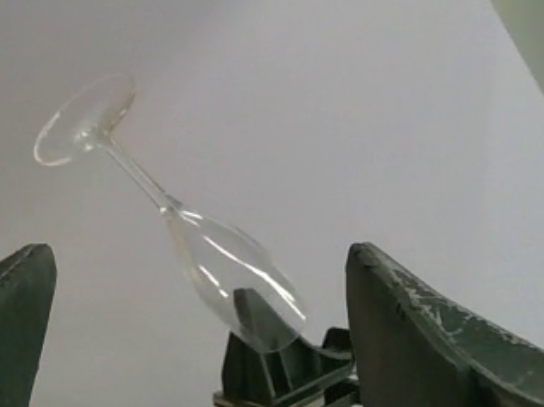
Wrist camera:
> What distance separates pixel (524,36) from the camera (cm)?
221.0 cm or so.
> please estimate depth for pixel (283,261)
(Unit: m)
Pixel (283,261) sits about 0.888 m away.
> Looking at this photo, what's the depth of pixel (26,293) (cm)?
12.6 cm.
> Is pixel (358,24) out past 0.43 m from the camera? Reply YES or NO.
YES.
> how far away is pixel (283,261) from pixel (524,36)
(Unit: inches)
Close to 66.2 in.
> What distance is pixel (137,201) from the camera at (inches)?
The camera is 34.8 in from pixel (137,201).
